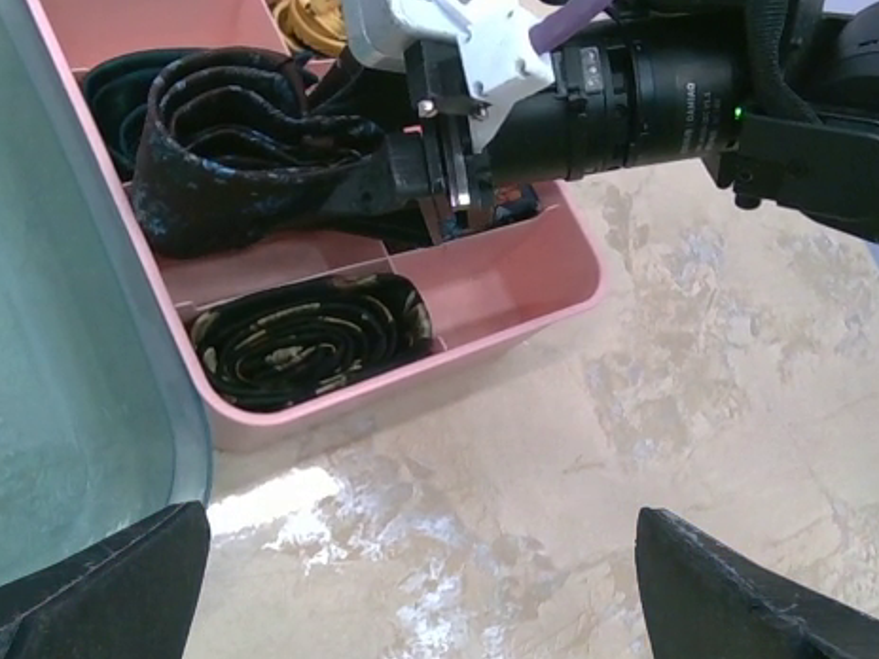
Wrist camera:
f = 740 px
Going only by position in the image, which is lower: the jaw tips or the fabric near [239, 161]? the jaw tips
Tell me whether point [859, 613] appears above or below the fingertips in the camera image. below
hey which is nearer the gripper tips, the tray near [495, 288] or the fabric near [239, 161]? the fabric
